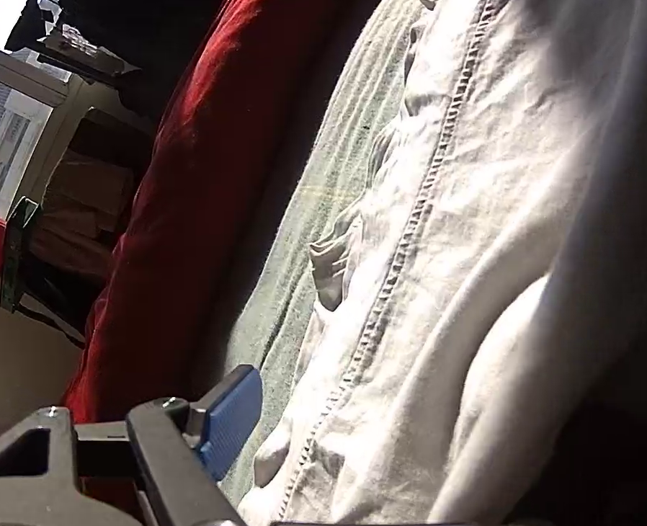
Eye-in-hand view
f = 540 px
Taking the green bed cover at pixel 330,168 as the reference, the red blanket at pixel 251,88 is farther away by fourteen centimetres.
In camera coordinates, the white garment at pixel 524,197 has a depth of seventeen centimetres.
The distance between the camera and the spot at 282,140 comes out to fifty-four centimetres.
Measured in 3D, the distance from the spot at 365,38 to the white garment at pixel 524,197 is thirty-two centimetres.
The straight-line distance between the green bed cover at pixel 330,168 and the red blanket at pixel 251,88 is nineteen centimetres.
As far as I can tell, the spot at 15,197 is two hundred six centimetres from the camera.
